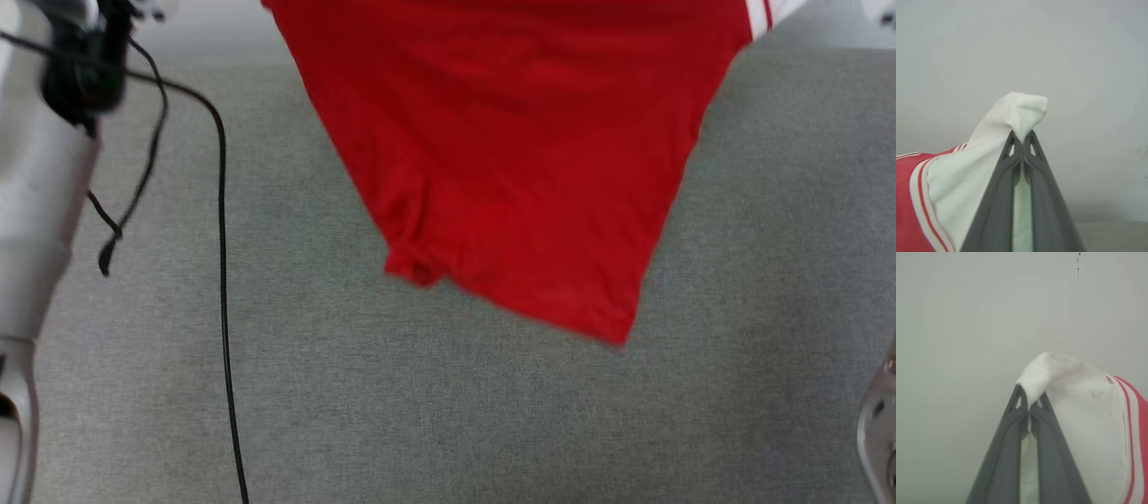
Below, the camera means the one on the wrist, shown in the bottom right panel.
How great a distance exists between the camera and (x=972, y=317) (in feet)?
1.174

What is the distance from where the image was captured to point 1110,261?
37.8 centimetres

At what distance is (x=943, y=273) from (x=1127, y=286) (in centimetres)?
40.4

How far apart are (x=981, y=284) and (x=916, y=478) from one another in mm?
513

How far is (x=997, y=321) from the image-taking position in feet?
1.182

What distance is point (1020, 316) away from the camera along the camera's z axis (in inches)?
14.35

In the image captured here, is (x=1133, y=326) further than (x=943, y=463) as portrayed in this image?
No

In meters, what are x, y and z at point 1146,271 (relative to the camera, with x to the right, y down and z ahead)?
(0.292, -0.250, 0.379)

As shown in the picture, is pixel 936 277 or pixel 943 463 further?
pixel 943 463

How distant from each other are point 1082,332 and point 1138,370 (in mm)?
166

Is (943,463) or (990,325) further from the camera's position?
(943,463)

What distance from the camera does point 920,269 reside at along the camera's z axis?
14.40 inches

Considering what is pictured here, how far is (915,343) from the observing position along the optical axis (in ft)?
1.232

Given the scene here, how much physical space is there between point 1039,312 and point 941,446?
0.392 m

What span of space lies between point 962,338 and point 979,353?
4.4 cm

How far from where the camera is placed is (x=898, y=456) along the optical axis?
464mm

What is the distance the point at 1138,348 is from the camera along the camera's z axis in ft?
1.239

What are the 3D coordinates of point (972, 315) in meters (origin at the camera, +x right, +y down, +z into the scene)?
(-0.099, -0.125, 0.357)

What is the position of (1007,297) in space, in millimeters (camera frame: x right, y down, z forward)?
(-33, -176, 386)

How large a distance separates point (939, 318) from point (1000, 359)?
0.143m

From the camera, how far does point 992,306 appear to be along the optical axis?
1.230 feet
